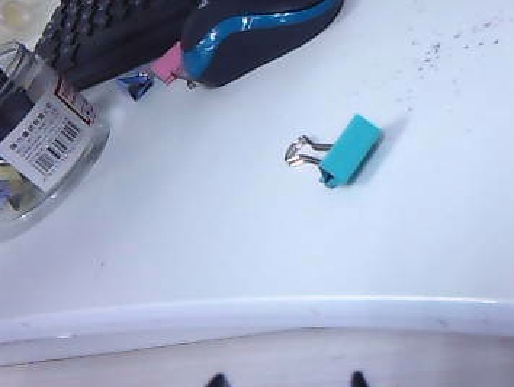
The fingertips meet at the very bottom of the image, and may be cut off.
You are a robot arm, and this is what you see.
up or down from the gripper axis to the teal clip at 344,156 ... down
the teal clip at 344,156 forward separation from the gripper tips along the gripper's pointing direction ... 5 in
